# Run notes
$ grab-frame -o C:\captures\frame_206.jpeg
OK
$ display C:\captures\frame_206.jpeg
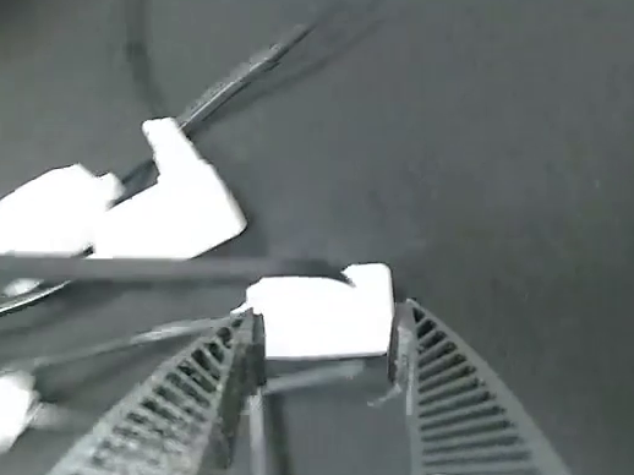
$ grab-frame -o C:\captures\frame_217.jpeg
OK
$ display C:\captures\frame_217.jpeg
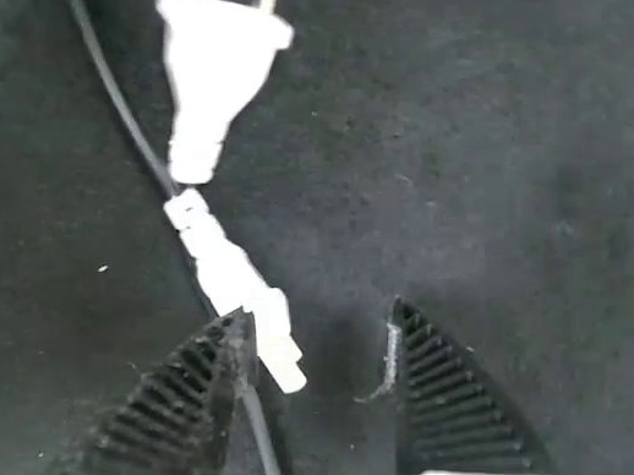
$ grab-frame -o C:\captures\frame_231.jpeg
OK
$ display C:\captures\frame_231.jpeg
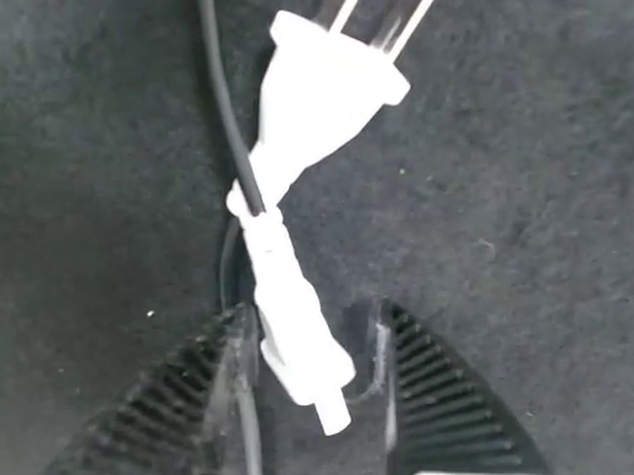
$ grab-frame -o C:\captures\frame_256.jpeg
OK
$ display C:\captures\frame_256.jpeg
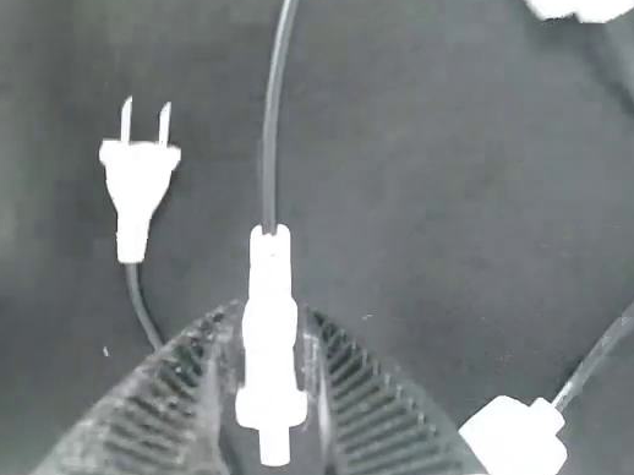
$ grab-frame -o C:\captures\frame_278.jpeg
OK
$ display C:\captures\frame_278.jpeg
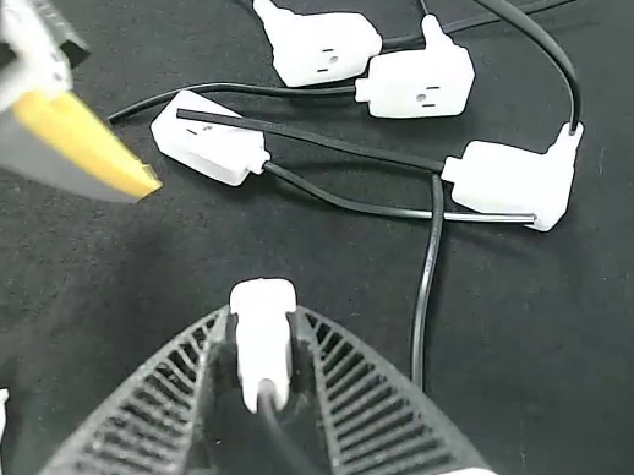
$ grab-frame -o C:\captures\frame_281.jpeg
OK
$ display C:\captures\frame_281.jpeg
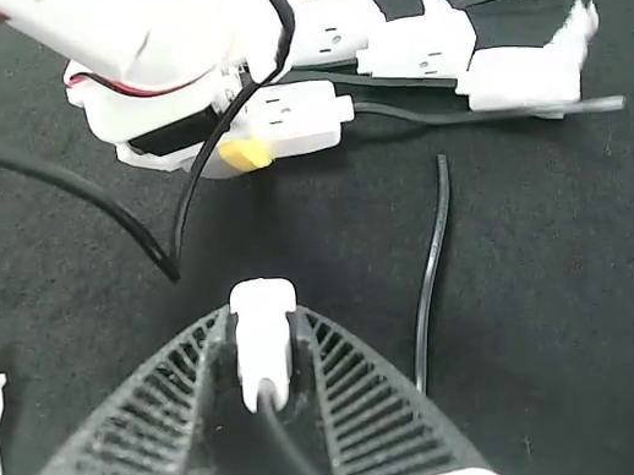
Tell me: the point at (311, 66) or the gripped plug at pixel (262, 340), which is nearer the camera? the gripped plug at pixel (262, 340)
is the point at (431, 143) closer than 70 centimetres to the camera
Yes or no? yes
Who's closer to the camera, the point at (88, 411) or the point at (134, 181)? the point at (88, 411)
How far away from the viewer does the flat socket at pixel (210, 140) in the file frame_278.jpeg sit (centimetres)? 26 centimetres
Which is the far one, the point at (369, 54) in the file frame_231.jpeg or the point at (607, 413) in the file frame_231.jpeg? the point at (607, 413) in the file frame_231.jpeg
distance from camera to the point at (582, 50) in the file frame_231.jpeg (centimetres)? 11 centimetres
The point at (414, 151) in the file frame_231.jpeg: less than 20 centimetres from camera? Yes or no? yes
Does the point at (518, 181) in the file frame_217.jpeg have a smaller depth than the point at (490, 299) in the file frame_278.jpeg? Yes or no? yes
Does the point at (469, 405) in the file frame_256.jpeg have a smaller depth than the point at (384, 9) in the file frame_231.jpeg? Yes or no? no
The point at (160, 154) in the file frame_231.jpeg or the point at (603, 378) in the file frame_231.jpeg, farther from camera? the point at (603, 378) in the file frame_231.jpeg
